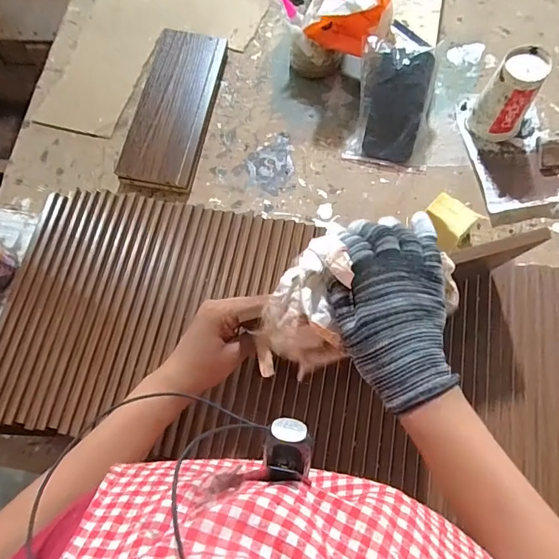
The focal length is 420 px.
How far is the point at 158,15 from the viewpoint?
0.808m

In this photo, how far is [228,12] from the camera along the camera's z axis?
82.0 cm

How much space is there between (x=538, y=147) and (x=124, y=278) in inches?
26.05

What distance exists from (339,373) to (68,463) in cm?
24.9

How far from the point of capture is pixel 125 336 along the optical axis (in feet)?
1.609

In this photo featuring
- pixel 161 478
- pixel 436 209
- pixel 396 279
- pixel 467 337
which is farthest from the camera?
pixel 436 209

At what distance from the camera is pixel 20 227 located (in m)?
0.562

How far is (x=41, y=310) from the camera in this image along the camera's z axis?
0.499 m

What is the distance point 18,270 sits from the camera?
1.718 feet

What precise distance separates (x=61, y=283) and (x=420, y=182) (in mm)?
544

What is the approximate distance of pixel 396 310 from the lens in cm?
33.5

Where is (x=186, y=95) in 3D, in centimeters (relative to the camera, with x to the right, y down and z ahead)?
(-15.7, -31.1, 71.2)

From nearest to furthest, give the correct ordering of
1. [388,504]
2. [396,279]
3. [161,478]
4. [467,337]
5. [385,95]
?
[388,504] < [161,478] < [396,279] < [467,337] < [385,95]

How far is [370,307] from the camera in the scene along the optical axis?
1.109 ft

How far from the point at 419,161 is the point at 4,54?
159.2cm

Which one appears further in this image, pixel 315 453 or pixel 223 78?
pixel 223 78

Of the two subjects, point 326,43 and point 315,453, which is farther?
point 326,43

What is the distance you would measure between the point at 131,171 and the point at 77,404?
0.381 metres

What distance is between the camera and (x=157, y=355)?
0.483m

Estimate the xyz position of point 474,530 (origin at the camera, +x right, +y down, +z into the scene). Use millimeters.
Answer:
(135, 174, 293)

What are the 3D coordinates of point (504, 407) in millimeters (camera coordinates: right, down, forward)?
(238, 136, 446)

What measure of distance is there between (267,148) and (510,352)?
0.478 m

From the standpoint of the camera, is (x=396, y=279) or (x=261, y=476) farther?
(x=396, y=279)
